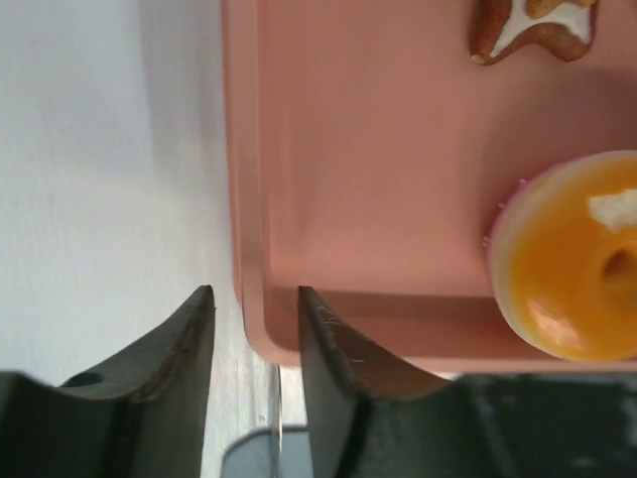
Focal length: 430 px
> After a left-right mirror of this image, would the star cookie sit in the right or left half?
left
> Judging by the camera image, is 'the gripper is not to the left of the star cookie' false or true?
false
> Which half of the frame is the worse place to drop a tool that must not touch the orange-topped pastry, right or left?
right
> If a plan requires the orange-topped pastry to be right of the gripper in the camera view, is that requirement met?
yes
